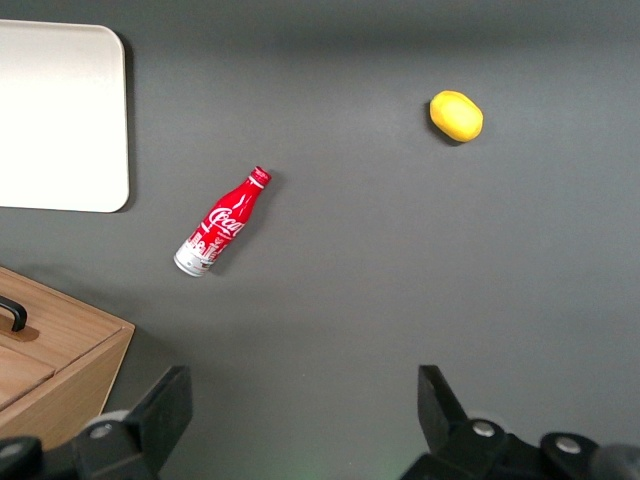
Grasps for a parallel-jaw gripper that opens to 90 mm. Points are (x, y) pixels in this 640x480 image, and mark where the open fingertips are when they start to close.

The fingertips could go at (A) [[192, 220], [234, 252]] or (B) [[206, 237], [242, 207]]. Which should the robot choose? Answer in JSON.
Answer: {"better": "A", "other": "too_narrow"}

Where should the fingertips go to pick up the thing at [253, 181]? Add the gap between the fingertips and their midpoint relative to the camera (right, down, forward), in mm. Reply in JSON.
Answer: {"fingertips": [[205, 205], [244, 237]], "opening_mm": 73, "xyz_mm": [-148, -28, 574]}

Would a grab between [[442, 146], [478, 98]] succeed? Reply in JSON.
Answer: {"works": true}

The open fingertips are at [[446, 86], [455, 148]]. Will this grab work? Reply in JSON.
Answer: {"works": true}

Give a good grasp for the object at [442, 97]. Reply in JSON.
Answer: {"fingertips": [[436, 136], [470, 97]]}

